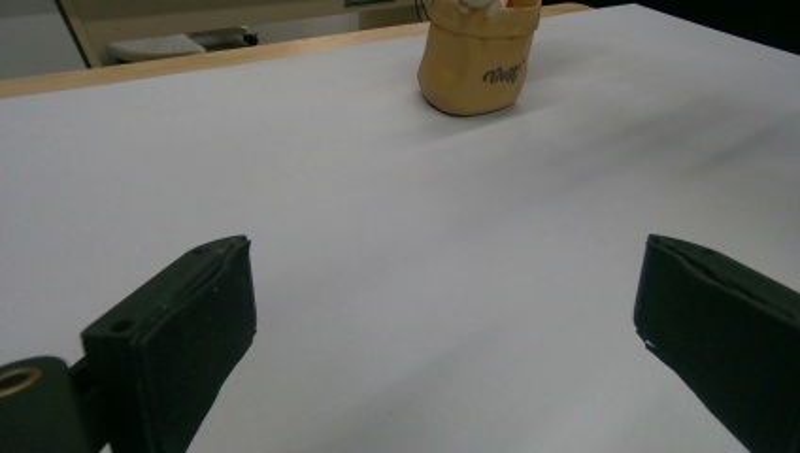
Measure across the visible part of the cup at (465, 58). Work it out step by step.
Real size ≈ 7.7 cm
Endpoints: (423, 58), (527, 58)
Size in pixels = 527 - 423 = 104 px
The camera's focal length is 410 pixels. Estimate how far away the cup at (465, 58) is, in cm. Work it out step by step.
Distance = focal length × real size / size in pixels = 410 × 7.7 / 104 = 30.4 cm
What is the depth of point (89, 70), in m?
0.386
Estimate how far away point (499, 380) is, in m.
0.161
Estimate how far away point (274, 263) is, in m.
0.198
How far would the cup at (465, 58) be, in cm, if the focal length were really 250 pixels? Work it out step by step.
Distance = focal length × real size / size in pixels = 250 × 7.7 / 104 = 18.5 cm
